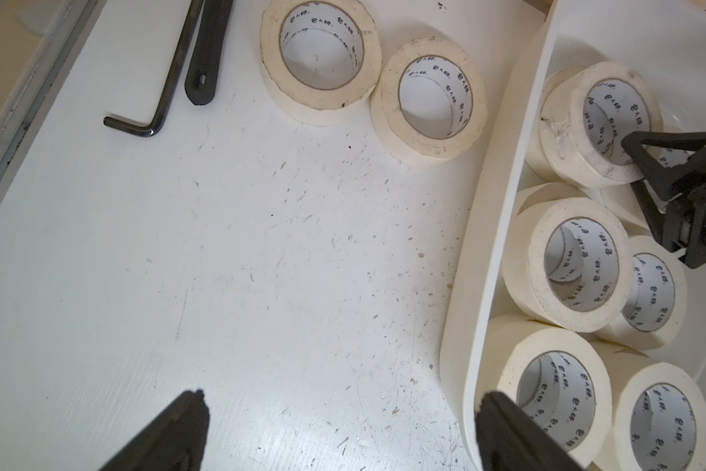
Tell me the gap between the fingertips and the top roll near 598,123. (in centimetres) Number only.
41.4
Is the gap between the fingertips and the hex key near 173,83 smaller than 16 cm?
Nope
